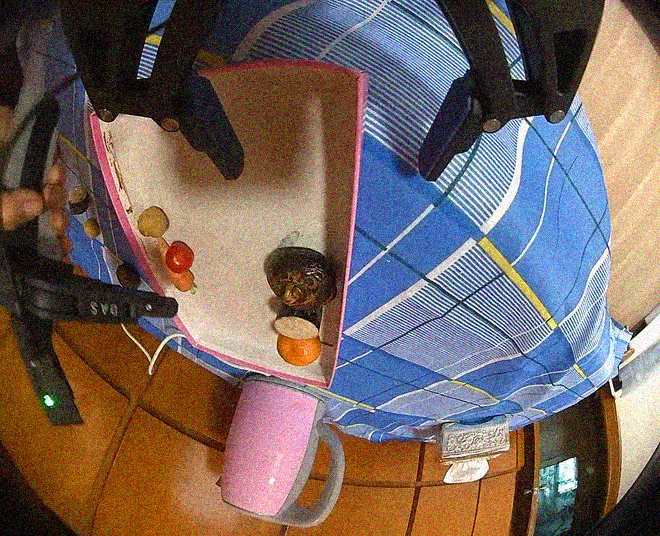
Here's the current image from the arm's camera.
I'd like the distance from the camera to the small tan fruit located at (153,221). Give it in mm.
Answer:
165 millimeters.
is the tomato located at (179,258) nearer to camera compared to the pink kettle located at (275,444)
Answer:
Yes.
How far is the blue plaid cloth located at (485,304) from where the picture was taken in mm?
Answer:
174 millimeters.
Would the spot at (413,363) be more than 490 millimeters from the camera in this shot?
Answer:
No.
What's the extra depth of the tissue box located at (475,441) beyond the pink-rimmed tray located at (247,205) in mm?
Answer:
210 millimeters.
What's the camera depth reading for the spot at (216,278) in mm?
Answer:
218 millimeters.
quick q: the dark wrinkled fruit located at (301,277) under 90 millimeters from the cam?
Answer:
No.
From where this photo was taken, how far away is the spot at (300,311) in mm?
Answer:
184 millimeters.
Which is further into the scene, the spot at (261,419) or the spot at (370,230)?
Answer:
The spot at (261,419).
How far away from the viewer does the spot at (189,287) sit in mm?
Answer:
218 millimeters.
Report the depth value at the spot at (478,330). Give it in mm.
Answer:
196 millimeters.
